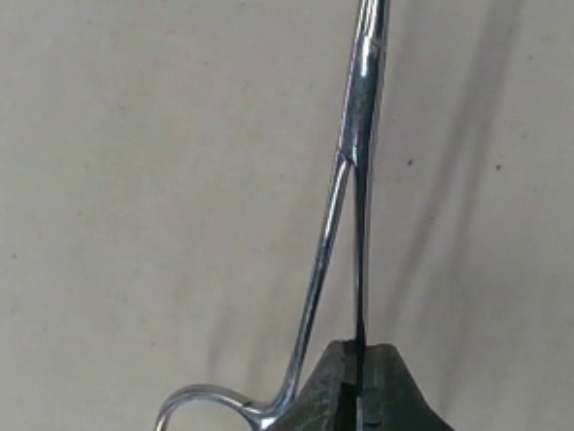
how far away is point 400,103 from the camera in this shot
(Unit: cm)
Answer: Somewhere near 16.2 centimetres.
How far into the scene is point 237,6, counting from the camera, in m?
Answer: The depth is 0.166 metres.
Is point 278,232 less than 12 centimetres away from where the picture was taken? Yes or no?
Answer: No
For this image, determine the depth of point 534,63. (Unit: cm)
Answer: Maybe 15.3 centimetres.
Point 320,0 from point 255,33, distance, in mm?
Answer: That's roughly 16 millimetres.
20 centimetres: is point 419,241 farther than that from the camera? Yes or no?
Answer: No
